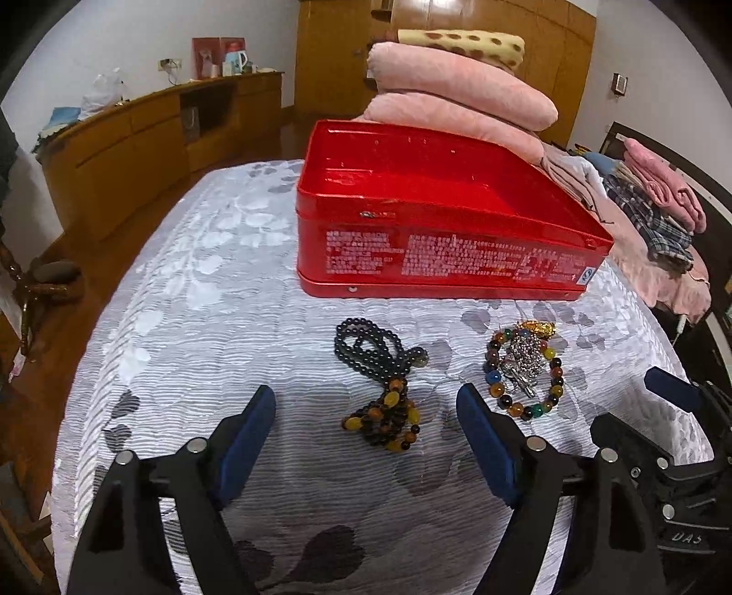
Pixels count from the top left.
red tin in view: Y
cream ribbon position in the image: Cream ribbon not visible
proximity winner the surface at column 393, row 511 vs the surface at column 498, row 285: The surface at column 393, row 511
